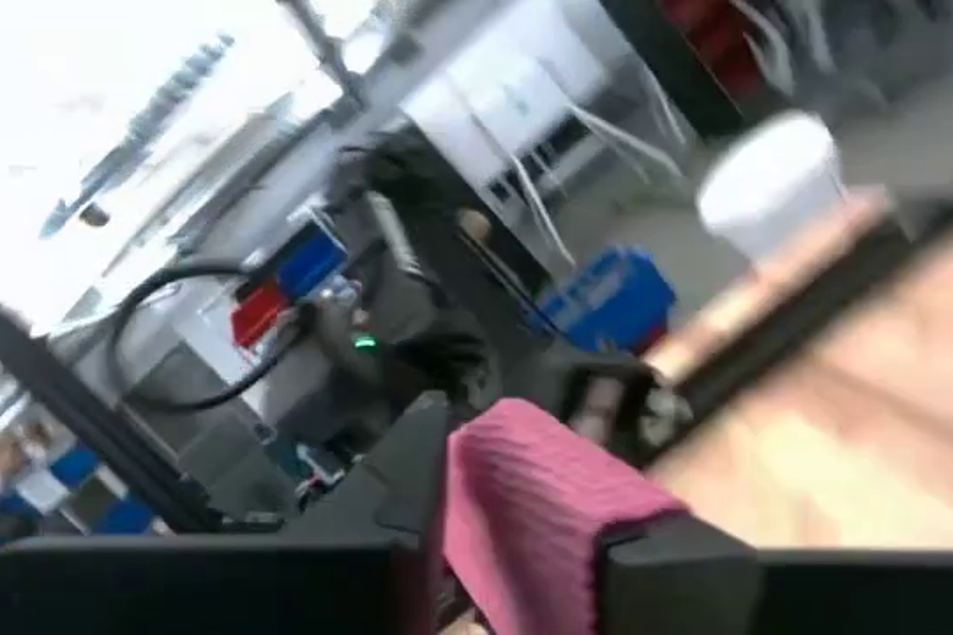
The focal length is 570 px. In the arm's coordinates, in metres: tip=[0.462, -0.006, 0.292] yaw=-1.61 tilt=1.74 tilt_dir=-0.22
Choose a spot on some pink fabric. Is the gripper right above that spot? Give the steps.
Pink fabric: at (542, 491)
Going straight down, the gripper lands: below the picture
Gap right in the picture ~ 0.004 m
Gap up in the picture ~ -0.031 m (as if seen from straight overhead; perspective puts the point's pixel above the landing spot)
Picture right, in the arm's axes = (cos(yaw), sin(yaw)) = (cos(-1.61), sin(-1.61)) = (-0.039, -0.999)
Picture up, in the arm's axes = (-sin(yaw), cos(yaw)) = (0.999, -0.039)
Move = gap right * picture right + gap up * picture up = 0.004 * (-0.039, -0.999) + (-0.031) * (0.999, -0.039) = (-0.031, -0.003) m
Target = tip + move = (0.462, -0.006) + (-0.031, -0.003) = (0.431, -0.009) m
Length of the move = sqrt((-0.031)**2 + (-0.003)**2) = 0.031 m
Lined up (within 0.02 m)? 0.031 >= 0.02, so no
